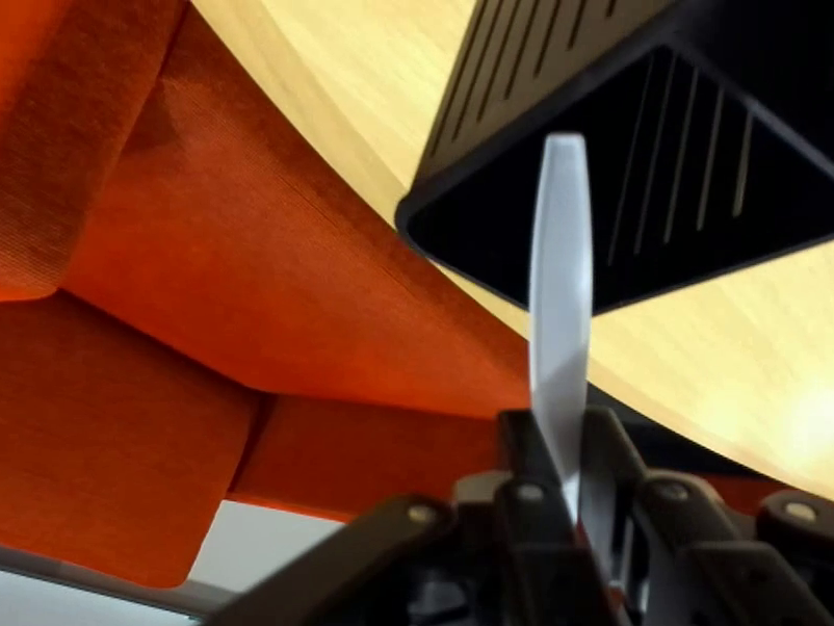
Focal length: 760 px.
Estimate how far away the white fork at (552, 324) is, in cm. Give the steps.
Physical size ~ 1.2 cm
Edge pixels: (529, 324), (590, 326)
Size in the image = sqrt((590 - 529)**2 + (326 - 324)**2) = 61 px
Distance = focal length * physical size / size in the image = 760 * 1.2 / 61 = 15.0 cm
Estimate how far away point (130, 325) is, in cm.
112.2
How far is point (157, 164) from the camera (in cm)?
61.5
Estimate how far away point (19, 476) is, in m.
1.016
